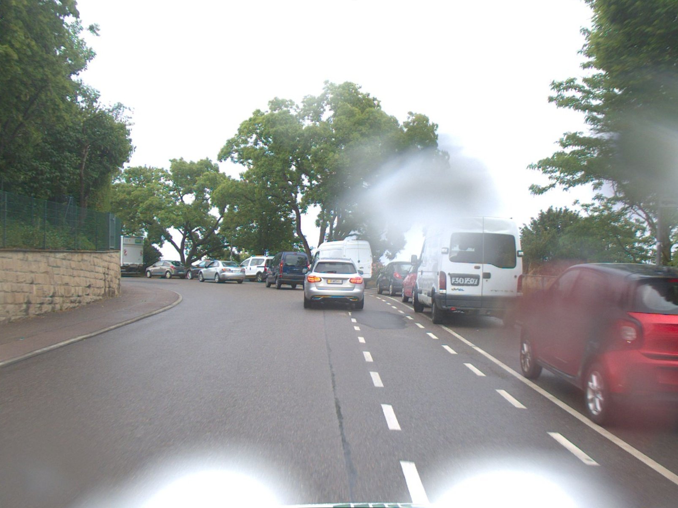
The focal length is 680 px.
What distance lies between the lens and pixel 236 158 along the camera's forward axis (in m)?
53.8

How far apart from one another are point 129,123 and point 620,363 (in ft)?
63.9

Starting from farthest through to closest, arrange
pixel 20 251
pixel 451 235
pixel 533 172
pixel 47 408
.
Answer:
1. pixel 533 172
2. pixel 20 251
3. pixel 451 235
4. pixel 47 408

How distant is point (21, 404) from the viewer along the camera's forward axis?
7.38 meters

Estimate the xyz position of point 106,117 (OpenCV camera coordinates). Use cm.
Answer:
(-751, -423, 2227)

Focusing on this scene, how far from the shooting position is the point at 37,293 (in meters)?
17.5

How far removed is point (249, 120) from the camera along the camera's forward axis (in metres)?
50.1

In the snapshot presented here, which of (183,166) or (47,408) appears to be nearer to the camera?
(47,408)

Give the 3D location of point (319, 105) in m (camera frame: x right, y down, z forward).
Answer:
(-1.41, -10.44, 50.26)

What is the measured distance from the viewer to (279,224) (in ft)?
183

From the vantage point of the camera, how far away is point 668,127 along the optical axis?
821cm

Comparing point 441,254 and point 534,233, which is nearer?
point 441,254

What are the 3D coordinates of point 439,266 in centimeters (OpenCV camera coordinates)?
(230, 27, 1564)

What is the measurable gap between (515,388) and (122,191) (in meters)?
58.8

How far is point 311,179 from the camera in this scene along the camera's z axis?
159 ft

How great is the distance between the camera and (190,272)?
2183 inches

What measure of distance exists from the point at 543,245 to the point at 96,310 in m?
27.6

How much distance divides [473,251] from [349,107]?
34051mm

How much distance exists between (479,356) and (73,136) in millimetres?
15847

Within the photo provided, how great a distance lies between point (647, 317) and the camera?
6.53 meters

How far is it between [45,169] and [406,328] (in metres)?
12.6

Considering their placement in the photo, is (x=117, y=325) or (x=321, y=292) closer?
(x=117, y=325)

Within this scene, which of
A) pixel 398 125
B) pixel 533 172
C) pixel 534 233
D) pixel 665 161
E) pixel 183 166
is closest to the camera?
pixel 665 161
